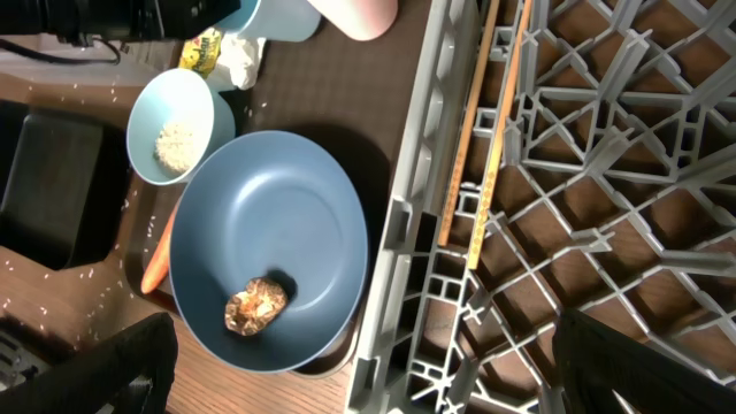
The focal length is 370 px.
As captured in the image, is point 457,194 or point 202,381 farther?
point 202,381

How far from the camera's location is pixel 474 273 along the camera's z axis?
0.279m

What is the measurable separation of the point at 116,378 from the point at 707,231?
31.4 cm

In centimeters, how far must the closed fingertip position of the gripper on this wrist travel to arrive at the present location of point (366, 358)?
13.5

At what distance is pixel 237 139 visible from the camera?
0.333m

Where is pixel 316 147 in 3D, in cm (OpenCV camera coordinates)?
(-3.9, -4.7, 30.4)

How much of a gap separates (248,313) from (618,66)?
1.096 feet

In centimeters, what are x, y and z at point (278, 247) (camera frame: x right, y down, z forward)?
(-8.3, 4.1, 36.0)

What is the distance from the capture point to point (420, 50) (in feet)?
1.082

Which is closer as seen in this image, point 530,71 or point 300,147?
point 530,71

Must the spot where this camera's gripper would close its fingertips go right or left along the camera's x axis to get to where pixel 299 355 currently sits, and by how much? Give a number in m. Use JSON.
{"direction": "left", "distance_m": 0.052}

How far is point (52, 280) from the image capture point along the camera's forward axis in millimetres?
495

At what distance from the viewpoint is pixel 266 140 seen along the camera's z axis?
0.331m

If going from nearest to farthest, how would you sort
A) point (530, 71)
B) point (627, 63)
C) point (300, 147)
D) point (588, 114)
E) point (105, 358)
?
point (105, 358) < point (627, 63) < point (530, 71) < point (588, 114) < point (300, 147)

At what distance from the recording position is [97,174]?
423mm

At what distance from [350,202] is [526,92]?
0.524 feet

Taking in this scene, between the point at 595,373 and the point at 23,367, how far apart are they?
0.613 m

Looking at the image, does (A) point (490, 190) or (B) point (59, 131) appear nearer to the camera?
(A) point (490, 190)

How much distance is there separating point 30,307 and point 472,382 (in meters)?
0.592

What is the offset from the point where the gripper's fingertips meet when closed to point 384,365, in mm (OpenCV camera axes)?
(13, 70, 149)

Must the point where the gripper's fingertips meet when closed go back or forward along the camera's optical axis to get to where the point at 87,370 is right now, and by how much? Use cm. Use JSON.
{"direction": "back", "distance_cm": 2.9}

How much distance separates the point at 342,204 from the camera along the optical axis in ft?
1.075

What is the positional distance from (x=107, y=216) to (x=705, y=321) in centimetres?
56.3

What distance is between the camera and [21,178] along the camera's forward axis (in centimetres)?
54.1

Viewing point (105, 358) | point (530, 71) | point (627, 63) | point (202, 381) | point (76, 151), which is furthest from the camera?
point (76, 151)

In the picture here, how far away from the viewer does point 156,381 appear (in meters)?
0.086

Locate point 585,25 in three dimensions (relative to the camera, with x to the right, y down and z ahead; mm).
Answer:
(165, -134, 276)
